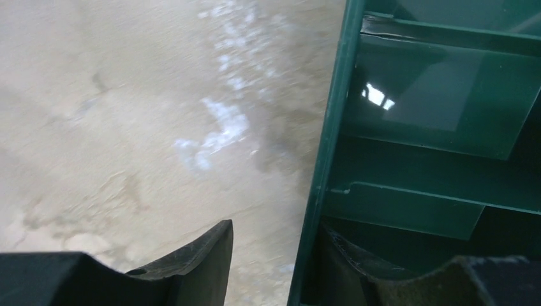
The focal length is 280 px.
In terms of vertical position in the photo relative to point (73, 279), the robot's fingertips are further up.
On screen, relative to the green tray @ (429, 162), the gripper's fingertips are lower.
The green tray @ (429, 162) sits 96 millimetres from the gripper's fingertips.
